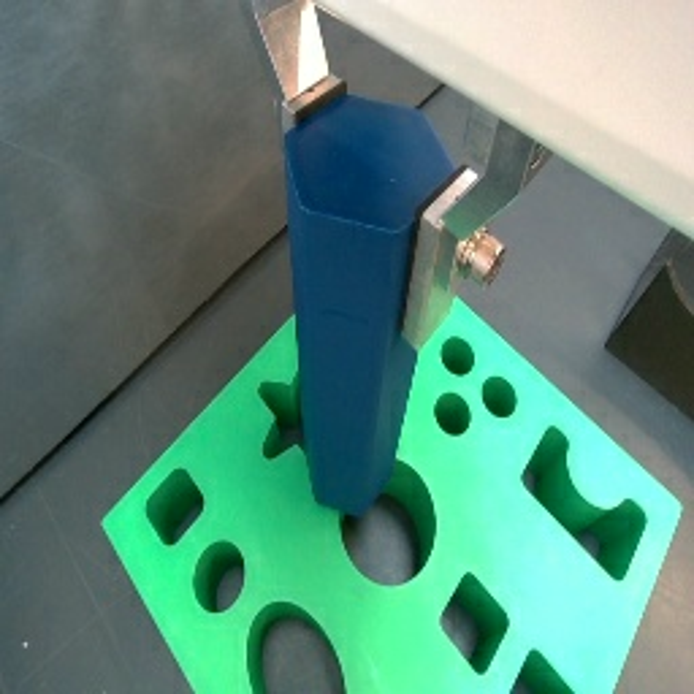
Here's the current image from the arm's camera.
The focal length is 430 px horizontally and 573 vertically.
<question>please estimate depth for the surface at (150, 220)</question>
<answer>About 32 cm.</answer>
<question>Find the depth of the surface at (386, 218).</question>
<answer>It's about 11 cm away.</answer>
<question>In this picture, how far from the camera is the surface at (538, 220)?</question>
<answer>I'd say 40 cm.</answer>
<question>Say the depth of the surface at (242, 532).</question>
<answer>The camera is 23 cm from the surface at (242, 532).</answer>
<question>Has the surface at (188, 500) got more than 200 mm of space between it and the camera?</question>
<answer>yes</answer>
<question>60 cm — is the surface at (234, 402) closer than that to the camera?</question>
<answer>yes</answer>
